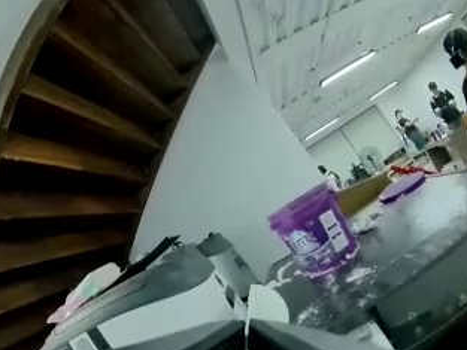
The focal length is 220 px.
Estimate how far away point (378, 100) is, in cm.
397.6
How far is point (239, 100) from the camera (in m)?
1.73
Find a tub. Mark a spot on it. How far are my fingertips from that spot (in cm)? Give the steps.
Where the fingertips would meet: at (231, 315), depth ≈ 10.7 cm
Tub: at (314, 227), depth ≈ 43.1 cm
Ahead = object depth − fingertip depth = 43.1 − 10.7 = 32.4 cm
Right of the fingertips ≈ 14.1 cm
Down from the fingertips ≈ -1.9 cm
Total distance = √(ahead² + right² + down²) = √(32.4² + 14.1² + (-1.9)²) = 35.4 cm
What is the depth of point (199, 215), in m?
1.76
